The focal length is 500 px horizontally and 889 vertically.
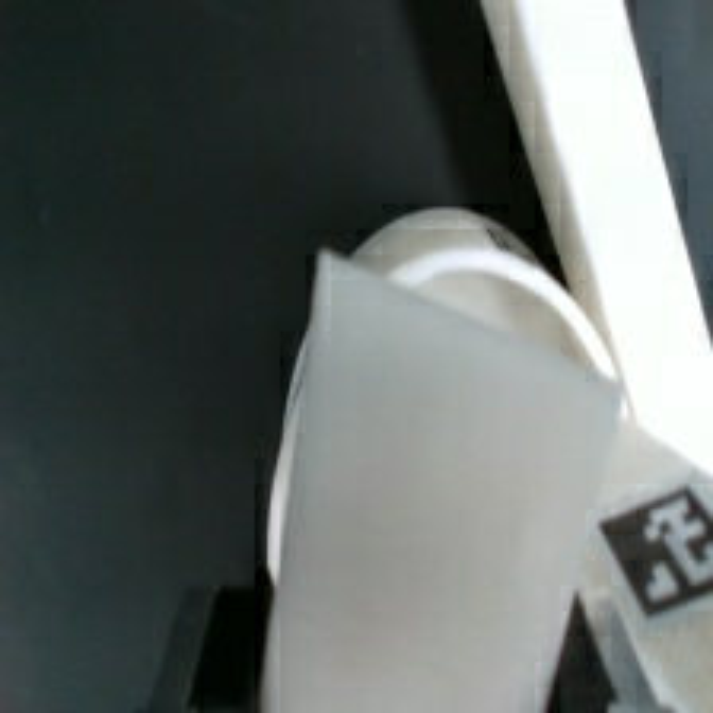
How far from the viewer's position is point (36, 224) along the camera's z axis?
0.488 feet

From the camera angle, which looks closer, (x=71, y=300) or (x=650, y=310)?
(x=650, y=310)

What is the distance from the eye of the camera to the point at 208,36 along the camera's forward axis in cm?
13.9

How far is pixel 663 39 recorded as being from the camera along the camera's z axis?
0.462 feet

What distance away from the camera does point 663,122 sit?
145mm

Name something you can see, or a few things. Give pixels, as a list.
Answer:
- tag (663, 542)
- pale white leg (431, 463)

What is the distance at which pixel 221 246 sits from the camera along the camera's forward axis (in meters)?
0.150

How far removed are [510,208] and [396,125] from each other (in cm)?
3.7

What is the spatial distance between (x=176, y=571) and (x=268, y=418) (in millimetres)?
46

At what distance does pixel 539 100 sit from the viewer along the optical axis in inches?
4.71

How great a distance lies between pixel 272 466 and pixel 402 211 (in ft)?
0.206

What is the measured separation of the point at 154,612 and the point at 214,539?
2.8cm

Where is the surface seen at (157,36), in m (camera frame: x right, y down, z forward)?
(-0.056, -0.049, 0.139)

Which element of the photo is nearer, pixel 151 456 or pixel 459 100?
pixel 459 100

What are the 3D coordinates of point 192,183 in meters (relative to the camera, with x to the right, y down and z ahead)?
(-0.049, -0.027, 0.147)

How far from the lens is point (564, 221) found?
131mm

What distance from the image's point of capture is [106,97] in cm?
14.2

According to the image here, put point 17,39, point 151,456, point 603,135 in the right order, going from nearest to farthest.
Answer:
point 603,135, point 17,39, point 151,456
